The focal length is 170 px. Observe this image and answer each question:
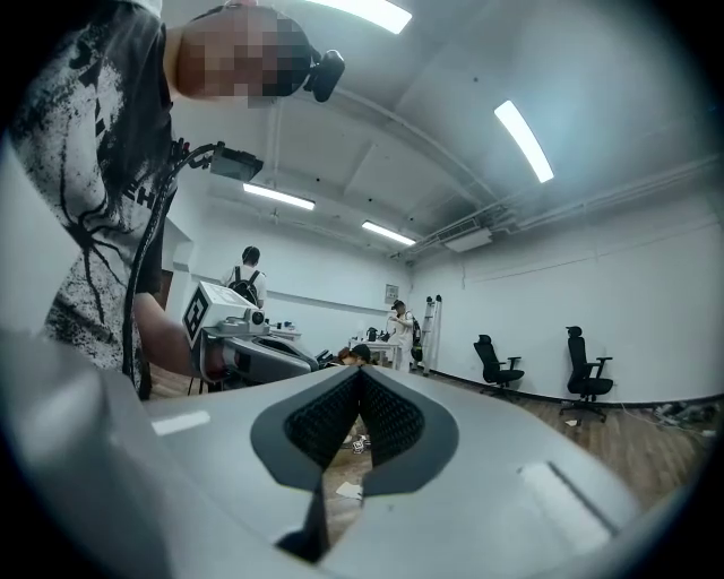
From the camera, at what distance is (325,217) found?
3.690 metres

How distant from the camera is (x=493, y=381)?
2083 mm

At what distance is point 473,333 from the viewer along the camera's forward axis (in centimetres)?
304.3

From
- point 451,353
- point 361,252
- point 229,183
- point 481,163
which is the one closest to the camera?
point 481,163

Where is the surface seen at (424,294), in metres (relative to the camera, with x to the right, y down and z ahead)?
(1.688, 0.301, 4.483)

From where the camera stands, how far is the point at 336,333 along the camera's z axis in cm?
376.1

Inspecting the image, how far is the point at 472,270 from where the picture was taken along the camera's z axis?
3.336 meters

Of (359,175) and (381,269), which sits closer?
(359,175)

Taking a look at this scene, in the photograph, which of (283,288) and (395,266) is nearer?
(283,288)

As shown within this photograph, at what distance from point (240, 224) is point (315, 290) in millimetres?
2138

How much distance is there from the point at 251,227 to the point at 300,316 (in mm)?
2140

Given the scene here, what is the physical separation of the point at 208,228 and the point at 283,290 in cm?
203.7

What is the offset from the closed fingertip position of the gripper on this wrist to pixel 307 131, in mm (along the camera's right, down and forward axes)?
(-754, -2129, 1701)

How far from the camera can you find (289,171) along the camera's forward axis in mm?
2492

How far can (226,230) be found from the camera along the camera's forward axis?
2.854 metres

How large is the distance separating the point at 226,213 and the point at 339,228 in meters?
2.526

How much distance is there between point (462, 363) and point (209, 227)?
5.904 m

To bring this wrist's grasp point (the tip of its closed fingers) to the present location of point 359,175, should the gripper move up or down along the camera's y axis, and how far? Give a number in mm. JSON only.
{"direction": "up", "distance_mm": 1854}

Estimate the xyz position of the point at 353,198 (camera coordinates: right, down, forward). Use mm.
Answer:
(-182, -1662, 3117)

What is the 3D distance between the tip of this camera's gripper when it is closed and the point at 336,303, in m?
3.807

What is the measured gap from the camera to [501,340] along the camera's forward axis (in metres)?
2.486

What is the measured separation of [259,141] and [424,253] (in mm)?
4491

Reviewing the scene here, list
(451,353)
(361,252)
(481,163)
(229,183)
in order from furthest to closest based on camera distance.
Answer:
1. (361,252)
2. (451,353)
3. (229,183)
4. (481,163)

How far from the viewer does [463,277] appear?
3509mm

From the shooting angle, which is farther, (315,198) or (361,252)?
(361,252)

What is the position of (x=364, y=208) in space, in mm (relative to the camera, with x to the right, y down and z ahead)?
(39, -1513, 3271)

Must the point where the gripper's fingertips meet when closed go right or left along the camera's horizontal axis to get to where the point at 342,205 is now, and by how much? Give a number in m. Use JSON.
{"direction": "left", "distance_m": 0.399}
